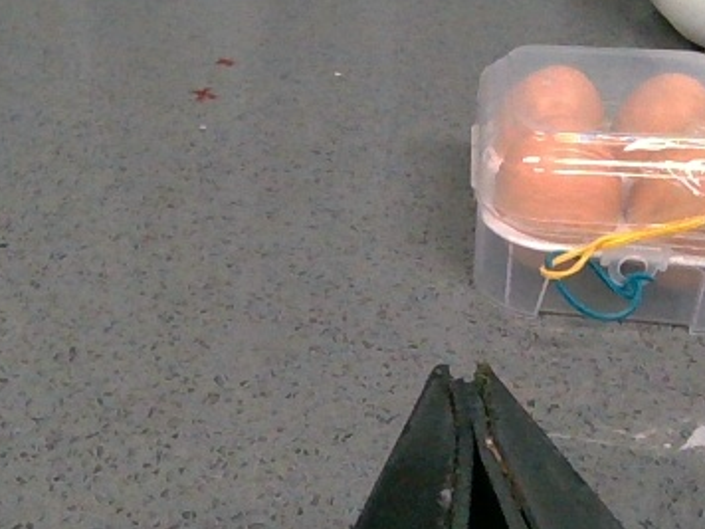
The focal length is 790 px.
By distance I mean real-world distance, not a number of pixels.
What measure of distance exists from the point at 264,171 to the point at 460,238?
3.76 inches

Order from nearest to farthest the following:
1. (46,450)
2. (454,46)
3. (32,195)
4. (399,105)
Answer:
(46,450), (32,195), (399,105), (454,46)

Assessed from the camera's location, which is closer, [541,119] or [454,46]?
[541,119]

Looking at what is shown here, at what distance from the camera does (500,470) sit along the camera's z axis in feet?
0.26

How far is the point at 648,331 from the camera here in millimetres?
266

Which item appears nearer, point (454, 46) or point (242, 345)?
point (242, 345)

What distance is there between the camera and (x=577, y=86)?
0.29m

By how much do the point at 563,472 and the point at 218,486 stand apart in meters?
0.15

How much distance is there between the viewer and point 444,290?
28.3cm

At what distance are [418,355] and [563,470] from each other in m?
0.17

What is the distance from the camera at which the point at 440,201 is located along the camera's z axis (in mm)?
332

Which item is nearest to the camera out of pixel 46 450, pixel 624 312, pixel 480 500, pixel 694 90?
pixel 480 500

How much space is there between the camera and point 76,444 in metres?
0.22

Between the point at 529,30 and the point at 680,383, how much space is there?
34.1 cm

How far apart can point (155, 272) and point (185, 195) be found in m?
0.06

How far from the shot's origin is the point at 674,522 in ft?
0.66

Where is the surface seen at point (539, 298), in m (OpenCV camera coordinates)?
(0.063, 0.011, 0.265)

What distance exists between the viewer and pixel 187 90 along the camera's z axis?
1.387 feet

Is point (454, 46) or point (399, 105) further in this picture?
point (454, 46)

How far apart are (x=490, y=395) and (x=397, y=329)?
0.558ft

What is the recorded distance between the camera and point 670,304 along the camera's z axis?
10.26 inches

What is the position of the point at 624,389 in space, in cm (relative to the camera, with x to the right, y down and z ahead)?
(8.4, 3.8, 24.3)

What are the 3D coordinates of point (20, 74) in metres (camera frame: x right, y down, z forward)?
(-0.182, -0.104, 0.434)
